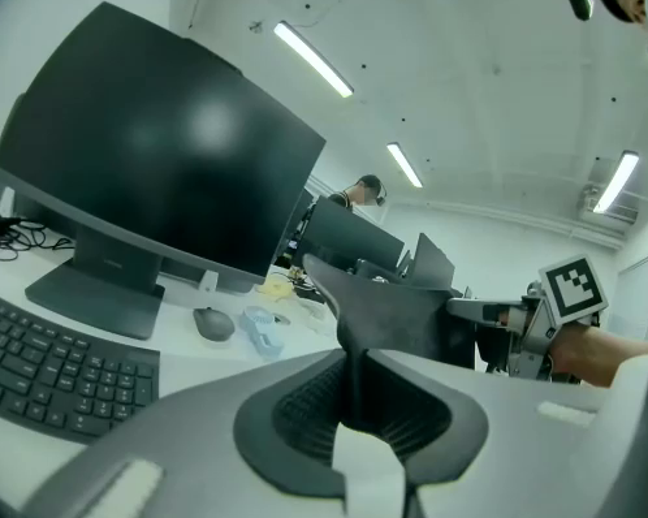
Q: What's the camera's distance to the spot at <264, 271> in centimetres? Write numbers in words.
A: thirty-seven centimetres
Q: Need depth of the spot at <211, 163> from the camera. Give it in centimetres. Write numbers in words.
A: twenty-seven centimetres
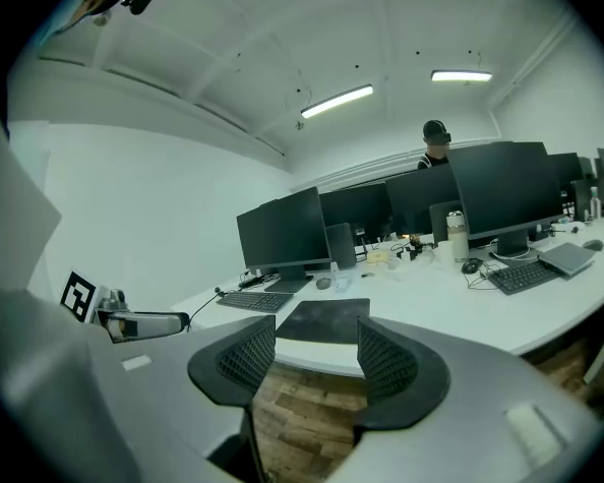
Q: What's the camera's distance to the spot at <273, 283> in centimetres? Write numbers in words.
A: eighty-eight centimetres
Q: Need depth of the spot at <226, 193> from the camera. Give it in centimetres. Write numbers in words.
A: two hundred sixteen centimetres
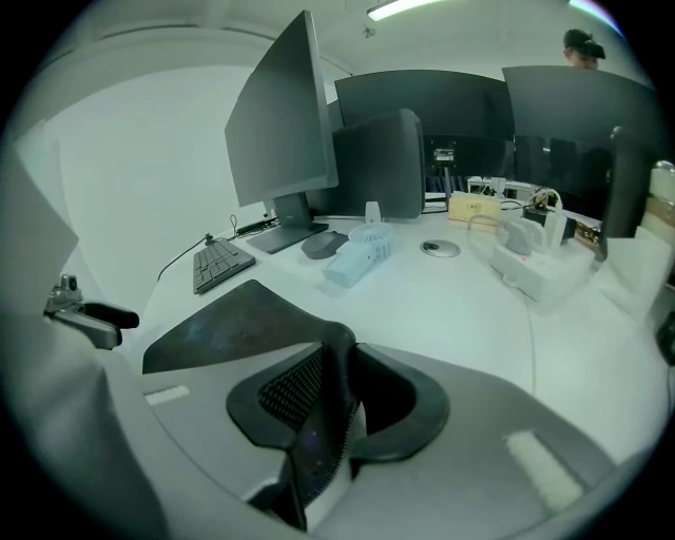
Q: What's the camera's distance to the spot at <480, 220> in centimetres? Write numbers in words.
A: twenty-eight centimetres
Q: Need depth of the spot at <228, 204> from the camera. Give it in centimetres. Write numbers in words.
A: one hundred twenty-five centimetres
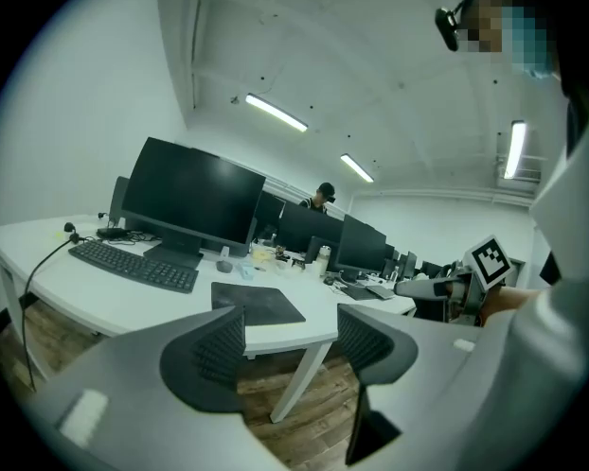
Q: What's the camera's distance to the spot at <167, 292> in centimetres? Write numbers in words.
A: twenty-seven centimetres
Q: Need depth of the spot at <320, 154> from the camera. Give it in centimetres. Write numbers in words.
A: three hundred seventy centimetres
